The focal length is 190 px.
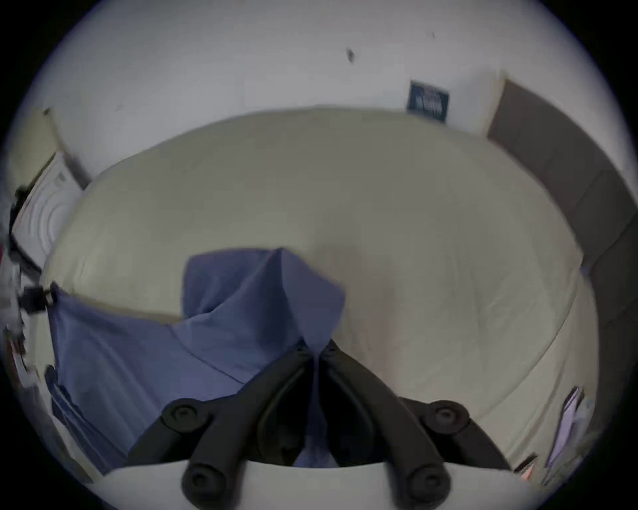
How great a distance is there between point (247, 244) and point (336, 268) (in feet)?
0.324

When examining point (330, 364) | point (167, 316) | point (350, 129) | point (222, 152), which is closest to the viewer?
point (330, 364)

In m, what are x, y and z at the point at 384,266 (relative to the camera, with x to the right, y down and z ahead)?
(0.065, 0.010, 0.179)

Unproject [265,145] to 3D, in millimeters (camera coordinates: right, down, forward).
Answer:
(-105, -217, 323)

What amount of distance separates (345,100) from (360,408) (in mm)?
772

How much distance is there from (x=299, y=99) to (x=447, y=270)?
69.3cm

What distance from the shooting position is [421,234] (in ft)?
0.649

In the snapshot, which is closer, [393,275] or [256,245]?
[393,275]

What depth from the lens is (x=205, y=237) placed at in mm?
203

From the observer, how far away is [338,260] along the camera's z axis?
0.184m

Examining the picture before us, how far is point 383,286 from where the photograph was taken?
6.62 inches

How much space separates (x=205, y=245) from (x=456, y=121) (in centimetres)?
95.8

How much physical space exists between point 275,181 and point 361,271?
0.577 feet

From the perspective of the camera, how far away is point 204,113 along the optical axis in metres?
0.501

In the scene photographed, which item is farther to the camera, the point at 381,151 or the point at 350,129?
the point at 350,129

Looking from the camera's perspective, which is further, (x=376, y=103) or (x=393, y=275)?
(x=376, y=103)

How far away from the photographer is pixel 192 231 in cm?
20.9

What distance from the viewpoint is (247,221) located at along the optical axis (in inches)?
8.43

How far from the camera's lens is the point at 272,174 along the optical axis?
26.4 centimetres

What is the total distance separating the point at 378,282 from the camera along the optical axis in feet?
0.560

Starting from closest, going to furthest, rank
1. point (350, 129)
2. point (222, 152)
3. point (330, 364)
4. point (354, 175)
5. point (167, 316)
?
point (330, 364), point (167, 316), point (354, 175), point (222, 152), point (350, 129)

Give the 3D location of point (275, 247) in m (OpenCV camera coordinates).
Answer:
(-0.046, -0.009, 0.193)

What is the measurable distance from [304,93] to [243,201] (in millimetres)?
561
